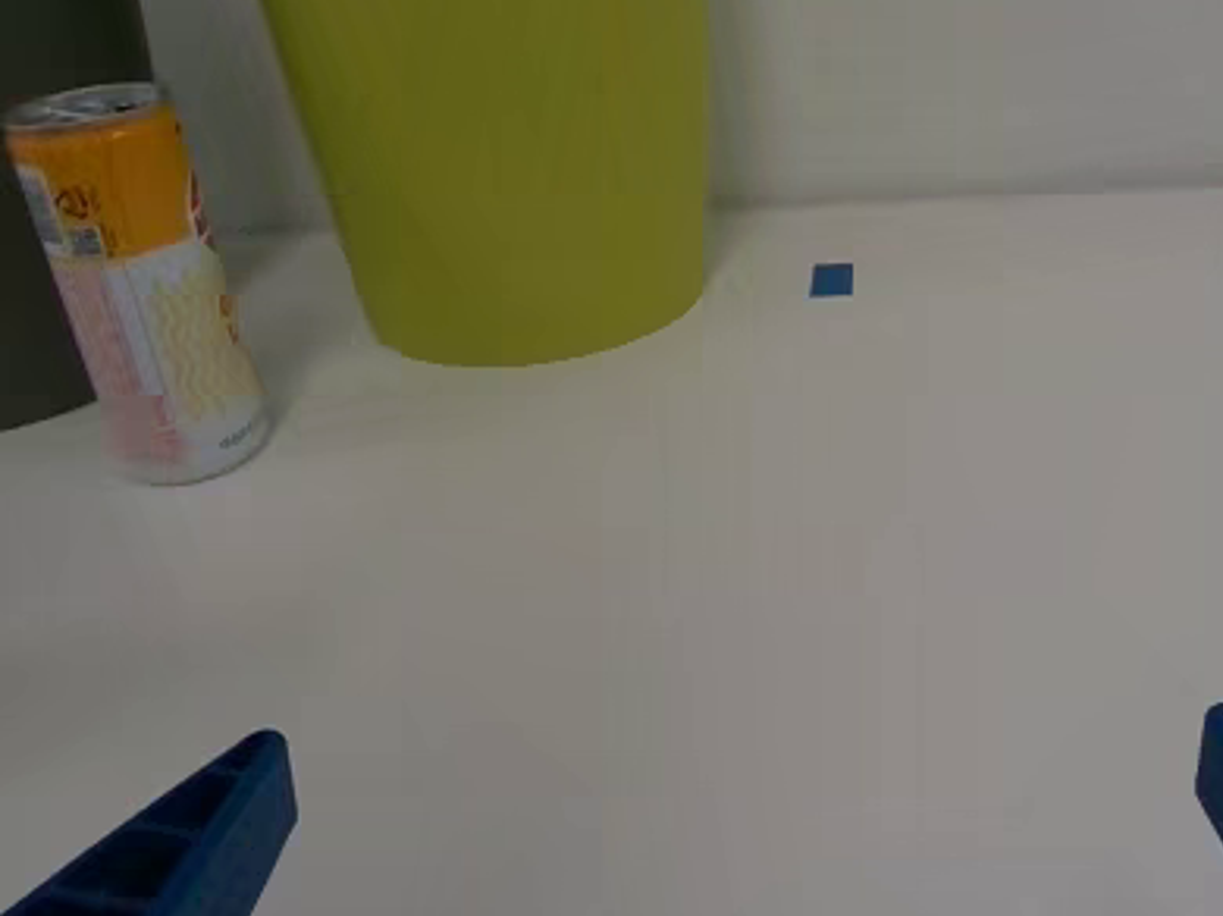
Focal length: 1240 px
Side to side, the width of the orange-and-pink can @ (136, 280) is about 5.1 cm.
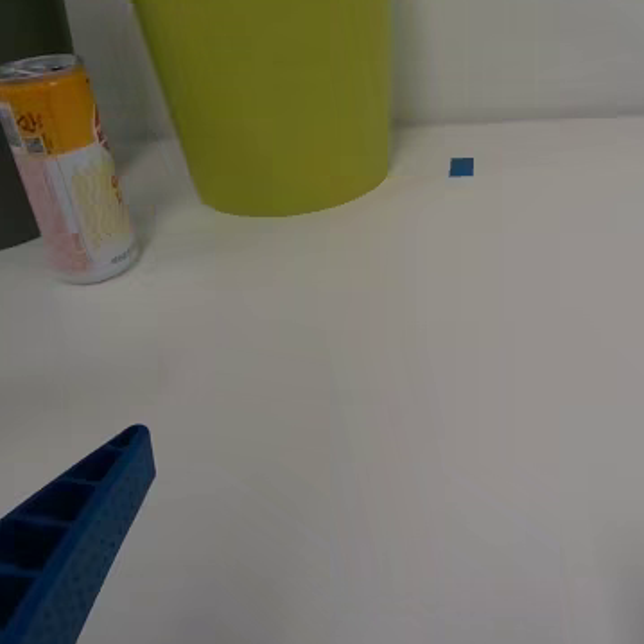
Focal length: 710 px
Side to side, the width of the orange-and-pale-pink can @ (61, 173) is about 5.1 cm.
